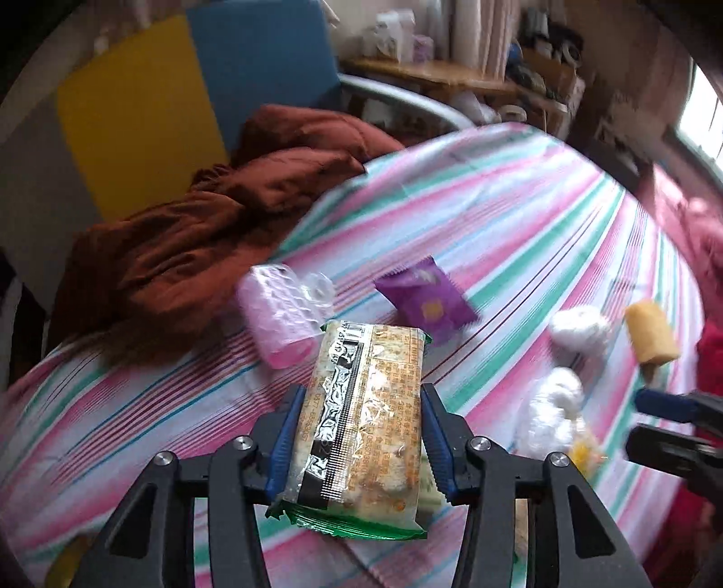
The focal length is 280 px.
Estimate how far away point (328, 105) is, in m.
0.64
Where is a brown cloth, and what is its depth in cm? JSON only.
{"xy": [204, 235], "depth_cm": 19.7}
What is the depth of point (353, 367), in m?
0.12
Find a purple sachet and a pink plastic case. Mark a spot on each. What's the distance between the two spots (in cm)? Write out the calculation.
Purple sachet: pixel (425, 303), depth: about 18.0 cm
Pink plastic case: pixel (280, 317), depth: about 16.7 cm
Offset across the image: about 9.2 cm
Depth offset = 18.0 - 16.7 = 1.3 cm
Straight-line distance = sqrt(offset across the image^2 + depth offset^2) = sqrt(9.2^2 + 1.3^2) = 9.3 cm
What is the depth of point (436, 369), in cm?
18.4
